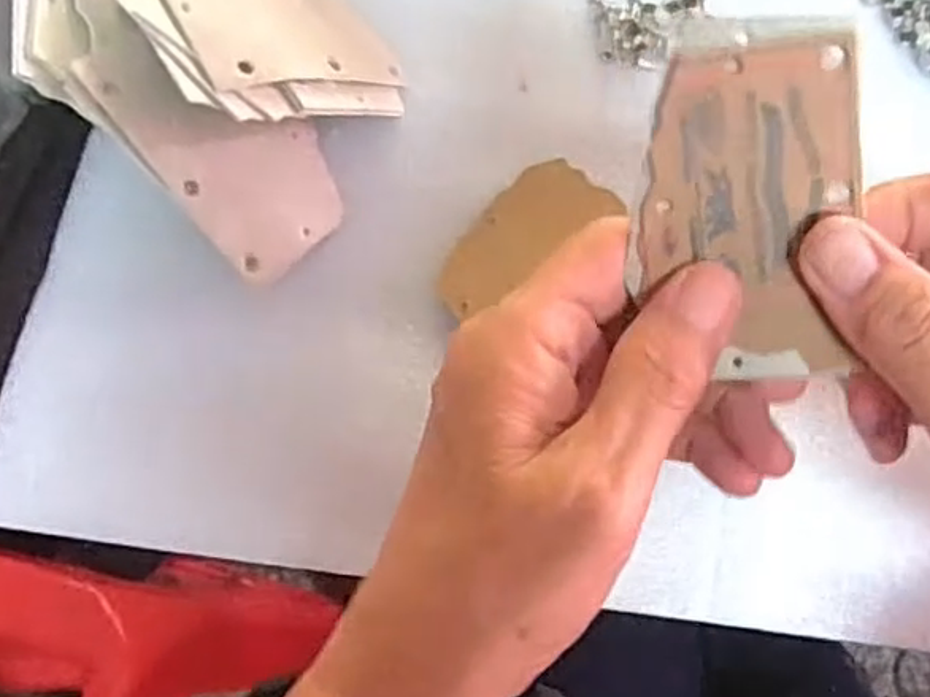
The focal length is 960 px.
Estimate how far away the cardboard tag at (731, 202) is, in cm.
22.7
